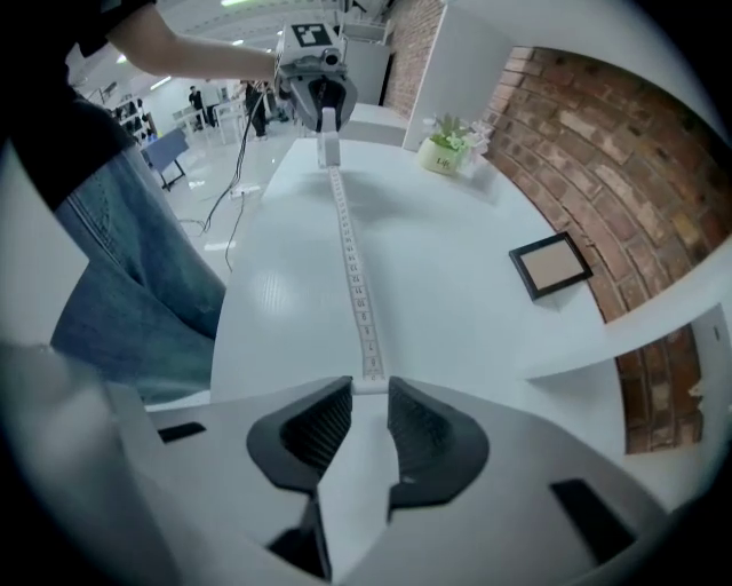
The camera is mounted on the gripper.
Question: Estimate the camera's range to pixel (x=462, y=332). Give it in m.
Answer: ~0.200 m.

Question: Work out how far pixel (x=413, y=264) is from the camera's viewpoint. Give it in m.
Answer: ~0.239 m.

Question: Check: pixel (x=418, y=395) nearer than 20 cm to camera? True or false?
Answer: True.

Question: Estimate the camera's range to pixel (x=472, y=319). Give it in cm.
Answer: ~21.1 cm.

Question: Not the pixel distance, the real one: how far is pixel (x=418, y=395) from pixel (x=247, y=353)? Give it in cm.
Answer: ~16.5 cm.

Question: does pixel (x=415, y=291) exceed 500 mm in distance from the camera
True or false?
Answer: False.

